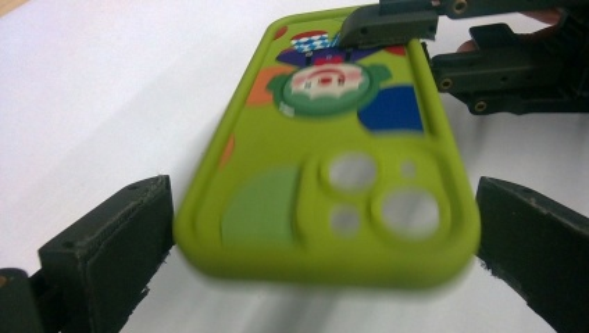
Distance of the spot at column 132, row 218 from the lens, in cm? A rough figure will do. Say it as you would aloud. Seven centimetres.
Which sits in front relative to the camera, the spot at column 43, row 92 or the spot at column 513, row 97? The spot at column 513, row 97.
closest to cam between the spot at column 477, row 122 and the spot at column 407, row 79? The spot at column 407, row 79.
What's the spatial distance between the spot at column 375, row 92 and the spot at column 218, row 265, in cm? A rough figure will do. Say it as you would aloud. Nine centimetres.
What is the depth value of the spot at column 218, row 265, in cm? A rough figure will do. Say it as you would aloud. Nine centimetres.
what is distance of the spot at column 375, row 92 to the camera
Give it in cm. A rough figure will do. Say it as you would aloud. Thirteen centimetres.
